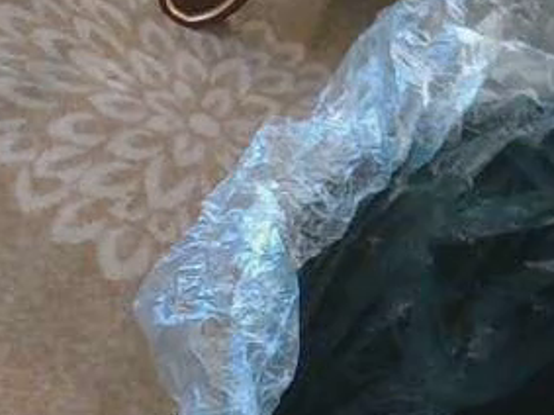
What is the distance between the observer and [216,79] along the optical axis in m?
0.81

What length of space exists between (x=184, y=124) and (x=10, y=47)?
17.5 cm

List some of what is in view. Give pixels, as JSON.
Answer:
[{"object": "liner", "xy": [220, 361]}]

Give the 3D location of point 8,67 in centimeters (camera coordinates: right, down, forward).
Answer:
(-23.9, -12.5, 67.4)

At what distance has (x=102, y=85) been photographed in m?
0.72

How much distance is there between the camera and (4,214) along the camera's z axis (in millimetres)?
567

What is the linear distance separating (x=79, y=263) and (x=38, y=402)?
0.12m

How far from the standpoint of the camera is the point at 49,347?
0.51 meters

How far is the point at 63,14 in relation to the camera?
0.76m

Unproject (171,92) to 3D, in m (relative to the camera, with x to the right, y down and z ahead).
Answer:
(-0.104, -0.111, 0.757)

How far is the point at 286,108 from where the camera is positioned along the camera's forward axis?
829mm

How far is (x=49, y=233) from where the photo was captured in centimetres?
57.5

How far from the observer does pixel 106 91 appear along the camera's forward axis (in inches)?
28.17
